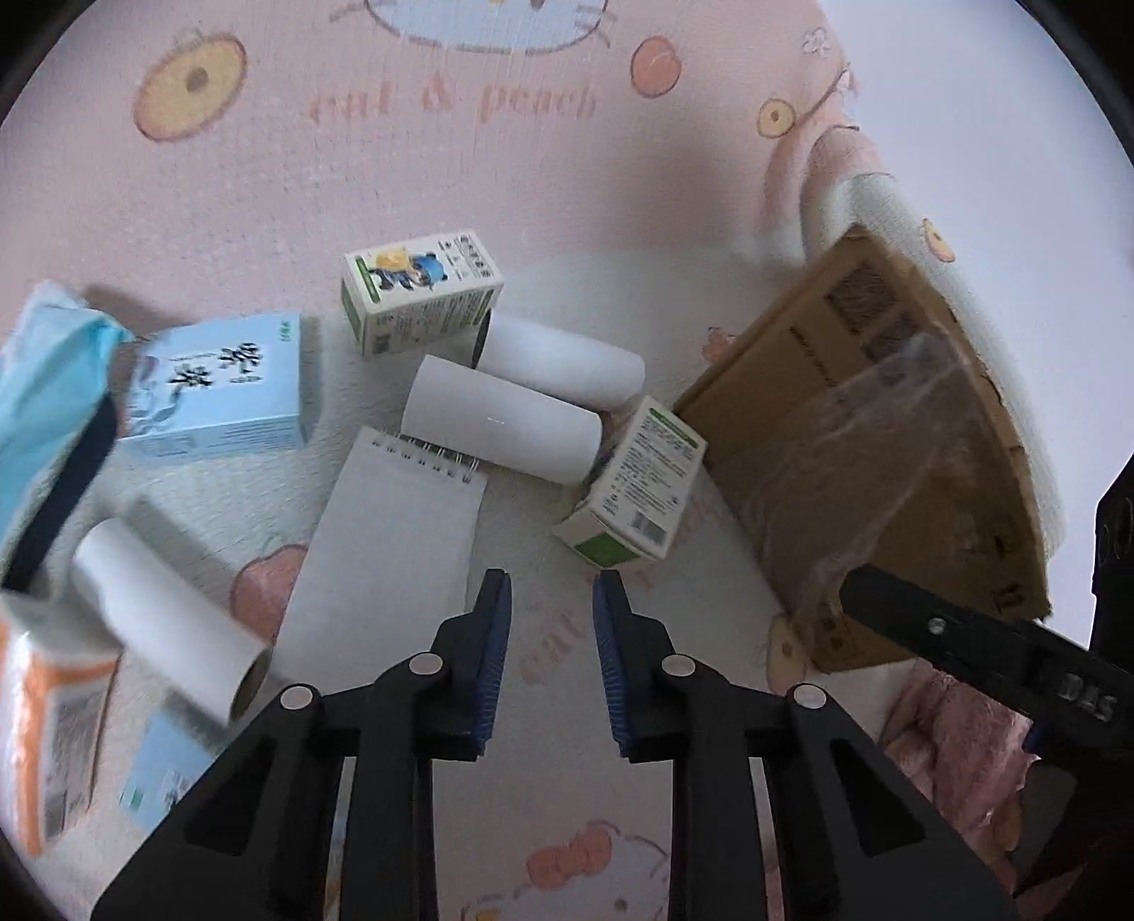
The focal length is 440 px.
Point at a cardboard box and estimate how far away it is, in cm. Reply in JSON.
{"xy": [624, 526], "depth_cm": 20.2}
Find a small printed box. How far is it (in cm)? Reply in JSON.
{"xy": [415, 292], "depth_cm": 20.6}
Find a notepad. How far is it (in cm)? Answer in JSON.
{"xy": [383, 574], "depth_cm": 18.1}
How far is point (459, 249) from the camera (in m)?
0.228
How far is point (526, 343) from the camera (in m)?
0.231
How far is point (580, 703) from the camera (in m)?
0.200
